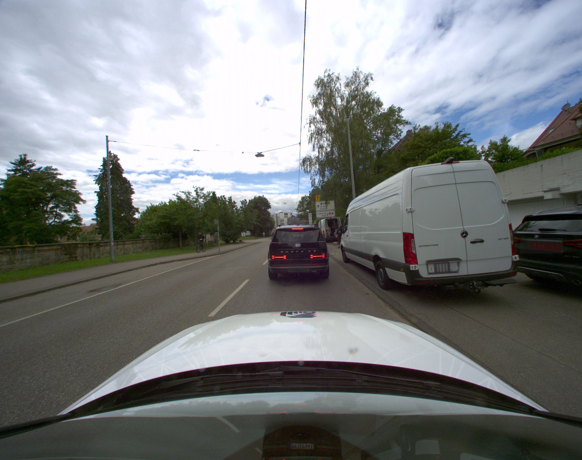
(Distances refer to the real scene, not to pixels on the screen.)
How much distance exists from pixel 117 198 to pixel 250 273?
50813mm

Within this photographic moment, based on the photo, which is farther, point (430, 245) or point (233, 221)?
point (233, 221)

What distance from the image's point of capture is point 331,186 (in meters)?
20.6

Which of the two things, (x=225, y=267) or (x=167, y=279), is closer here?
(x=167, y=279)

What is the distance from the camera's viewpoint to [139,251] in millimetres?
21798

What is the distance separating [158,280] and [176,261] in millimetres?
7259

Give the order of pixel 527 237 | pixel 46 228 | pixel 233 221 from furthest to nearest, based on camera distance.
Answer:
pixel 46 228 > pixel 233 221 > pixel 527 237

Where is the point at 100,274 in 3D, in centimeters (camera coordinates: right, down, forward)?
(-901, 207, 1007)

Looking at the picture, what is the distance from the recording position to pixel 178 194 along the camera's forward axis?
21.8m

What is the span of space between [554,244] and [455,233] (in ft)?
5.62

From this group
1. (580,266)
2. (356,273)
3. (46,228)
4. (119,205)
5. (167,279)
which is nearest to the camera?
(580,266)

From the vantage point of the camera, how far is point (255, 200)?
59631 millimetres

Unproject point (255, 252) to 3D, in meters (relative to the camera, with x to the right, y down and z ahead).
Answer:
(-2.98, 1.78, 16.41)

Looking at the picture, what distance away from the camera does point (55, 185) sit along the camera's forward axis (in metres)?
36.0

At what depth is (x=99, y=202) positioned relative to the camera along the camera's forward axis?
43.7 metres

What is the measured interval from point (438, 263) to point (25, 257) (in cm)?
1955

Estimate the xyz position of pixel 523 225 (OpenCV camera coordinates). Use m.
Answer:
(5.00, -0.07, 4.77)

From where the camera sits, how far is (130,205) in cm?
4561

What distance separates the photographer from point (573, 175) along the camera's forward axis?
7221 millimetres

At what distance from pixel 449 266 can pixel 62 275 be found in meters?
14.8

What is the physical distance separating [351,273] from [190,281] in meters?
5.44

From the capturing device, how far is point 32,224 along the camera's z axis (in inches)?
1304

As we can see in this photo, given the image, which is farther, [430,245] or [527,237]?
[527,237]
